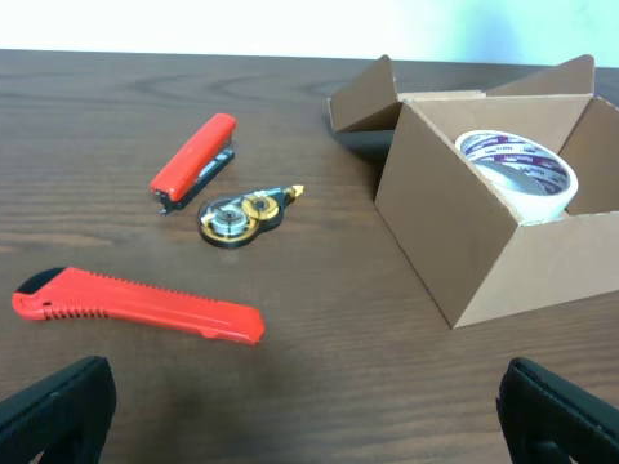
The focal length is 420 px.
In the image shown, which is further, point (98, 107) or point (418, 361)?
point (98, 107)

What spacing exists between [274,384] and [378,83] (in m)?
0.240

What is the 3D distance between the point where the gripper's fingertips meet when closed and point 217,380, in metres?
0.157

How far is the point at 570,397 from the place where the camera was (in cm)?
7.4

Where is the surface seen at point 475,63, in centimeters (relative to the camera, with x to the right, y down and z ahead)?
(26.2, -26.6, 66.3)

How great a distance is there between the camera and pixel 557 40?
0.673 m

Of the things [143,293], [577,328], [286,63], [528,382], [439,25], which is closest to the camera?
[528,382]

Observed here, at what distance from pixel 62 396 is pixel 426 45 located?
0.672 metres

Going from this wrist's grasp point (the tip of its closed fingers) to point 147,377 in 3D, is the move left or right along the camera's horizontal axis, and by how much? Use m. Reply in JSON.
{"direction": "left", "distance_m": 0.088}

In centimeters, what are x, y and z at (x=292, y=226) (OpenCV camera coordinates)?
(-1.4, -0.5, 33.7)

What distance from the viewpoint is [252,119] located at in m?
0.452

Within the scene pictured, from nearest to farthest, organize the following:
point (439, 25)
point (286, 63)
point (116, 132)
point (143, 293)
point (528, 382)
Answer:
point (528, 382)
point (143, 293)
point (116, 132)
point (286, 63)
point (439, 25)

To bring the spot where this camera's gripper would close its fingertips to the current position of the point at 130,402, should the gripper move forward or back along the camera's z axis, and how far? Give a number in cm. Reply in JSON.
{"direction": "forward", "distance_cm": 12.5}

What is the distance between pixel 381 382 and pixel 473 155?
189 millimetres

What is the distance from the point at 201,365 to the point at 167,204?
136 millimetres

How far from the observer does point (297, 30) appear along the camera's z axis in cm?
57.2

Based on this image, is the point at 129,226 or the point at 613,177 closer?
the point at 129,226

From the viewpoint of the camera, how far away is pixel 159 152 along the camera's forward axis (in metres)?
0.386

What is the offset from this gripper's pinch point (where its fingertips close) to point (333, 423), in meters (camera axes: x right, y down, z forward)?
(0.015, 0.070, 0.132)

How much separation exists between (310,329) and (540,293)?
161 mm

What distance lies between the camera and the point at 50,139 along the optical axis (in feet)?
1.243

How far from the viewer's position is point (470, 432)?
0.765ft

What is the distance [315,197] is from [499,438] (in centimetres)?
22.2

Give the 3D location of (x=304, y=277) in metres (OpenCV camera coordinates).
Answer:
(-0.003, 0.033, 0.300)

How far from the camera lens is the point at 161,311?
0.250m

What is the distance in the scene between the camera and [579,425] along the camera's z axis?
6.9 cm

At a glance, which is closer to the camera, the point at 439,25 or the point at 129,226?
the point at 129,226
